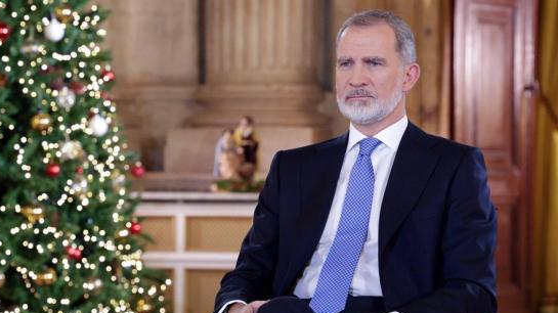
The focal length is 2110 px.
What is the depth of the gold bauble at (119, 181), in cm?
1020.6
